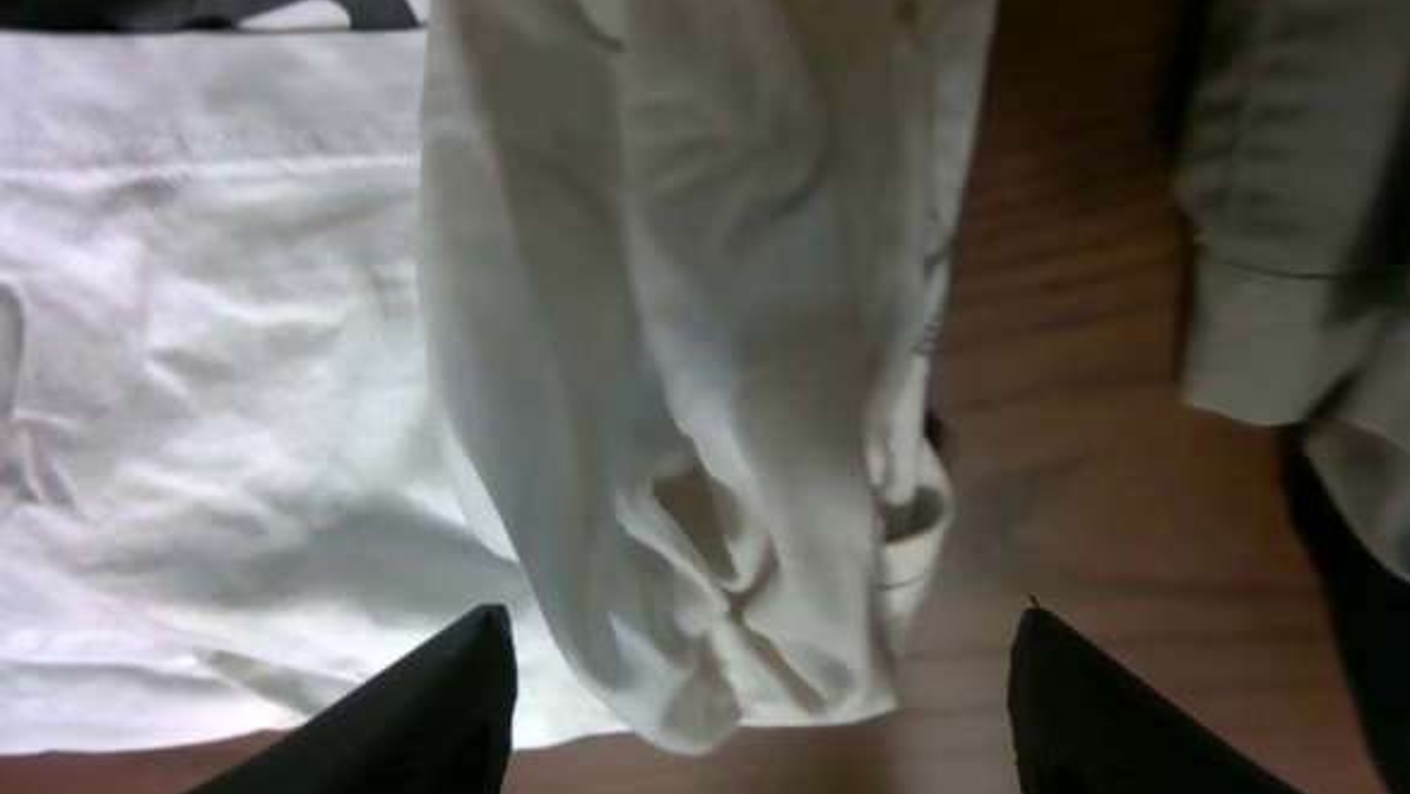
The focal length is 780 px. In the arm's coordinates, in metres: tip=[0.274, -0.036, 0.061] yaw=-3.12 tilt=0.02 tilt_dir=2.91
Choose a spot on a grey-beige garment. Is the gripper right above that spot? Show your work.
Grey-beige garment: at (1360, 152)
Spot straight below the gripper: (760, 609)
Error right in the picture ≈ 0.087 m
Error up in the picture ≈ 0.056 m
Picture right, in the arm's axes = (cos(yaw), sin(yaw)) = (cos(-3.12), sin(-3.12)) = (-1.000, -0.022)
Picture up, in the arm's axes = (-sin(yaw), cos(yaw)) = (0.022, -1.000)
Move = error right × picture right + error up × picture up = 0.087 × (-1.000, -0.022) + 0.056 × (0.022, -1.000) = (-0.086, -0.058) m
Target = tip + move = (0.274, -0.036) + (-0.086, -0.058) = (0.188, -0.094) m
Distance to move = √((-0.086)² + (-0.058)²) = 0.104 m
Lined up (within 0.02 m)? 0.104 ≥ 0.02, so no
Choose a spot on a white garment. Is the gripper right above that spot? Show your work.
White garment: at (249, 549)
Spot straight below the gripper: (760, 609)
Error right in the picture ≈ -0.096 m
Error up in the picture ≈ -0.019 m (as if seen from straight overhead; perspective puts the point's pixel above the landing spot)
Picture right, in the arm's axes = (cos(yaw), sin(yaw)) = (cos(-3.12), sin(-3.12)) = (-1.000, -0.022)
Picture up, in the arm's axes = (-sin(yaw), cos(yaw)) = (0.022, -1.000)
Move = error right × picture right + error up × picture up = -0.096 × (-1.000, -0.022) + (-0.019) × (0.022, -1.000) = (0.096, 0.021) m
Target = tip + move = (0.274, -0.036) + (0.096, 0.021) = (0.370, -0.015) m
Distance to move = √(0.096² + 0.021²) = 0.098 m
Lined up (within 0.02 m)? 0.098 ≥ 0.02, so no
